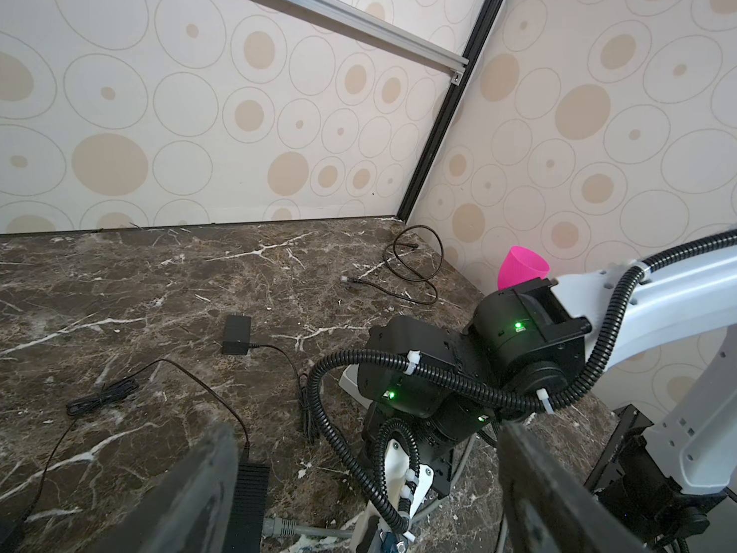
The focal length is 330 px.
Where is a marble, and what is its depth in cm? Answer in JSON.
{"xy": [27, 319], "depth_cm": 41.8}
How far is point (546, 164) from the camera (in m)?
0.783
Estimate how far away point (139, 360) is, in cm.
42.5
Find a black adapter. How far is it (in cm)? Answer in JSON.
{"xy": [236, 342], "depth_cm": 49.1}
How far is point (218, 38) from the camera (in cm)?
56.1
